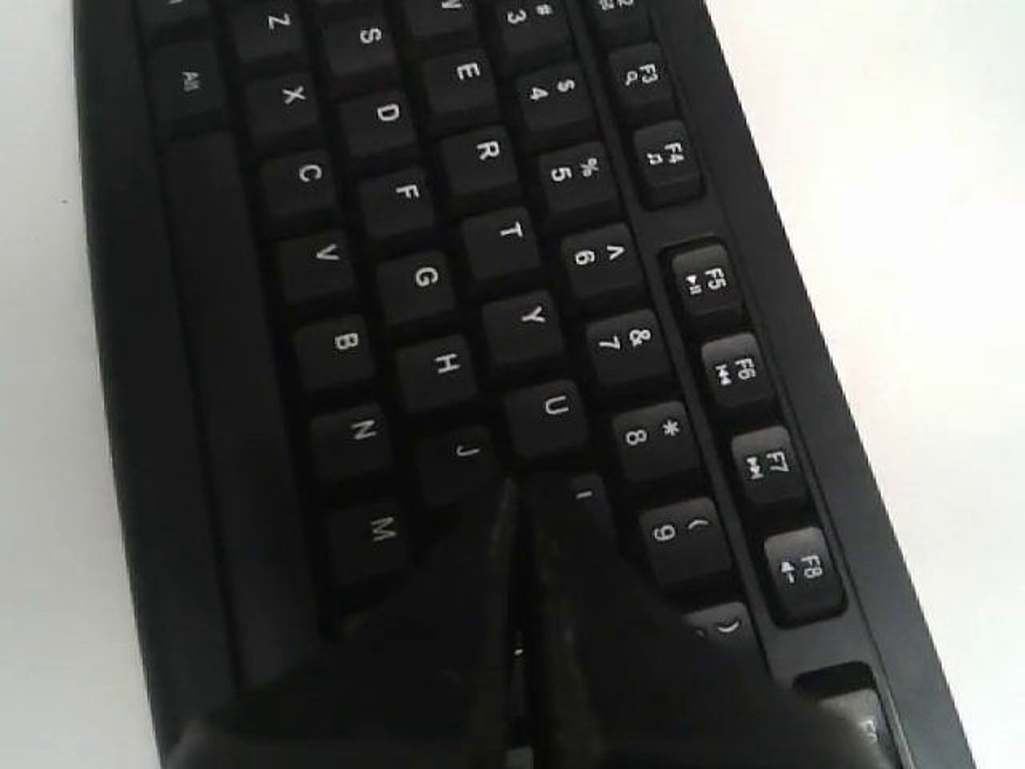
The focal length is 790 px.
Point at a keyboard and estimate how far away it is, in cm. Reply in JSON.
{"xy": [402, 241], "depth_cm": 16.4}
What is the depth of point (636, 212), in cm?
16.5
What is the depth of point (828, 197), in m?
0.184
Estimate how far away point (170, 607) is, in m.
0.152
